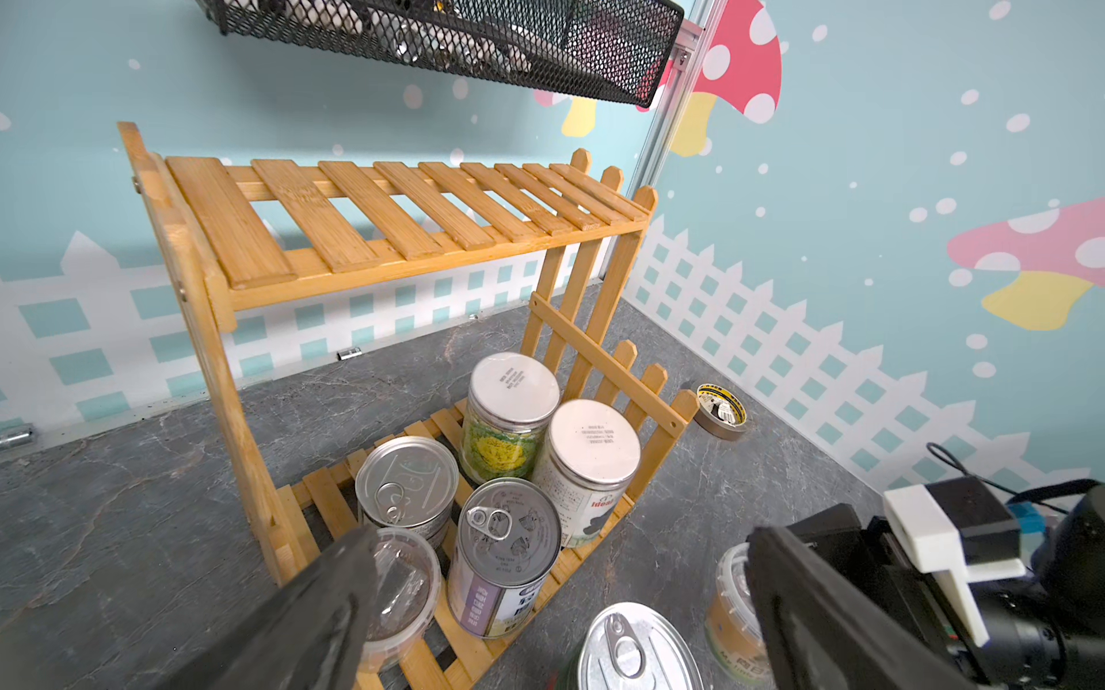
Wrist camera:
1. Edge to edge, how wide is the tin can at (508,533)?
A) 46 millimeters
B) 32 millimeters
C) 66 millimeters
C)
